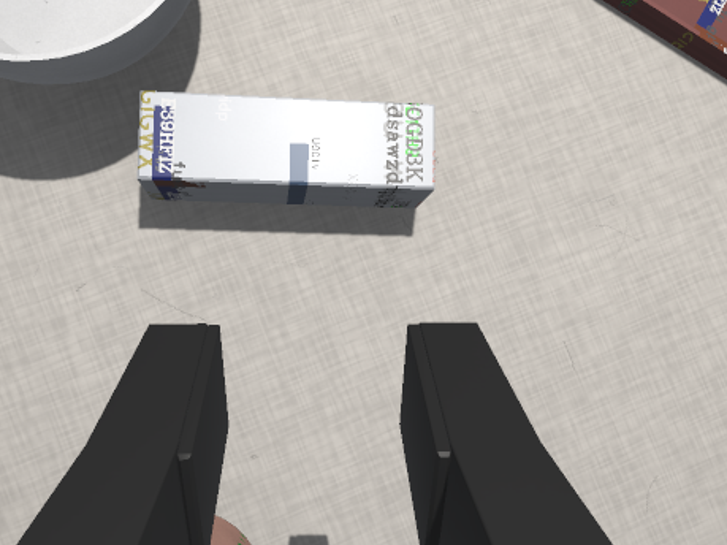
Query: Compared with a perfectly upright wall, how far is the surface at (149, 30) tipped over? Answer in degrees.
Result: 5 deg
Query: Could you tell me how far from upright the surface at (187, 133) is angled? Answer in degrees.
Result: 90 deg
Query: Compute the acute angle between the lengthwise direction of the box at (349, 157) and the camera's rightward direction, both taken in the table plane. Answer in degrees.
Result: 0 deg
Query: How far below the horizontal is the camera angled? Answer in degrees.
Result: 79 deg
